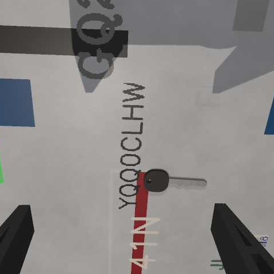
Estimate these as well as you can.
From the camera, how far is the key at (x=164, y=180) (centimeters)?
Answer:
I'd say 24.2 cm.
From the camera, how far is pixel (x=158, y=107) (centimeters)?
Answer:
I'd say 21.7 cm.
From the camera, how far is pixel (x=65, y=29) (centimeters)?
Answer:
I'd say 19.1 cm.
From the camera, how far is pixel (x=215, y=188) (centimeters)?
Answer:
I'd say 25.2 cm.
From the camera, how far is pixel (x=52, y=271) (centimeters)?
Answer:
I'd say 28.9 cm.
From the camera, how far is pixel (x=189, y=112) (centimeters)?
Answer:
I'd say 22.0 cm.
